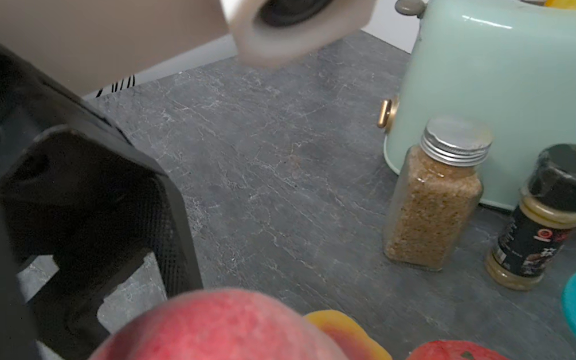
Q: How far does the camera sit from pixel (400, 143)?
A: 40.4cm
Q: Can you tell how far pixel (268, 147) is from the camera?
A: 47.0cm
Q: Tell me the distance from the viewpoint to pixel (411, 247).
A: 33.7cm
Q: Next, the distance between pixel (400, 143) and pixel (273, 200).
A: 13.3cm
